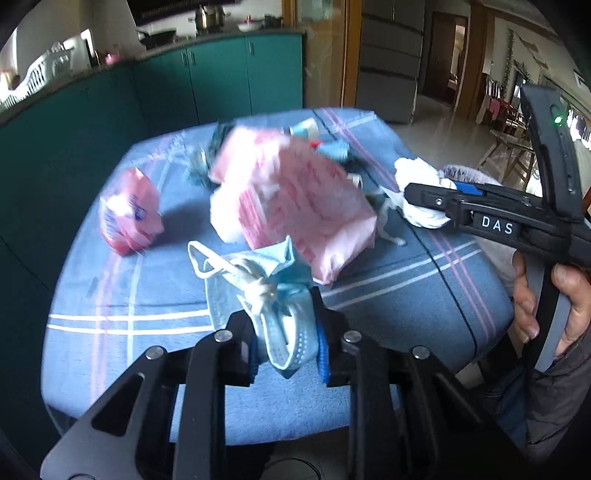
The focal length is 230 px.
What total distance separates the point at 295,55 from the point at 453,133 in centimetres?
193.2

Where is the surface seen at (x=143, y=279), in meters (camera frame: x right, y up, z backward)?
(-0.143, -0.042, -0.193)

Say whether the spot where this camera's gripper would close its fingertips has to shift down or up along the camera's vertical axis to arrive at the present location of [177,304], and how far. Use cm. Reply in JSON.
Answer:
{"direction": "down", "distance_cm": 2.4}

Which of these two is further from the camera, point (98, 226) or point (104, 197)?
point (98, 226)

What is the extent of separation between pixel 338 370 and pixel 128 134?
1.59 m

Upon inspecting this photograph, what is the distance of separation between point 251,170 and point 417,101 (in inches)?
152.46

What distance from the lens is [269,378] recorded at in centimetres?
14.1

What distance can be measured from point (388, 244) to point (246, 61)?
172.2 cm

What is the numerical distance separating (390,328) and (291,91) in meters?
1.88

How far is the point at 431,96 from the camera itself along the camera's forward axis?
329.2 centimetres

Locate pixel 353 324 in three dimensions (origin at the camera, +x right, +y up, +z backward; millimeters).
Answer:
(54, -69, -166)

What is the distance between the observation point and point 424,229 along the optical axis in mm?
232

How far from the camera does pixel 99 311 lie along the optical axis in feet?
0.54

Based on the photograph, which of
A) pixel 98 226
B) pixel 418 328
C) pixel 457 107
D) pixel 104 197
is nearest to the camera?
pixel 418 328

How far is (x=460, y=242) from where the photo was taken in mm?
217

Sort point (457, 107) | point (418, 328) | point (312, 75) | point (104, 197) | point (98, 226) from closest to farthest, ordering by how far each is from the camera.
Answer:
point (418, 328), point (104, 197), point (98, 226), point (312, 75), point (457, 107)

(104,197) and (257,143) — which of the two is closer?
(257,143)

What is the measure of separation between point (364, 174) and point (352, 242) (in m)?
0.16

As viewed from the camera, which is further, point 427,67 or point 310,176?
point 427,67

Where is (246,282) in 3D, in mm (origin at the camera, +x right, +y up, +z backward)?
(-19, -22, -110)

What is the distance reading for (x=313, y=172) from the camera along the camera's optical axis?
149mm

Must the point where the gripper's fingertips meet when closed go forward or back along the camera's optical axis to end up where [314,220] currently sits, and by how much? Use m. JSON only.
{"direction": "forward", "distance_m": 0.040}

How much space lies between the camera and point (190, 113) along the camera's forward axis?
1464mm

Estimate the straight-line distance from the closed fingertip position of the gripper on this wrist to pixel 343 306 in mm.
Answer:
70

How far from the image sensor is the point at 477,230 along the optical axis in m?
0.11

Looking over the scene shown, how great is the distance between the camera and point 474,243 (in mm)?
214

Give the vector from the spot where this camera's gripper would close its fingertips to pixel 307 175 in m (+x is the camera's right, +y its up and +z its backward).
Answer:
(0.015, 0.076, -0.017)
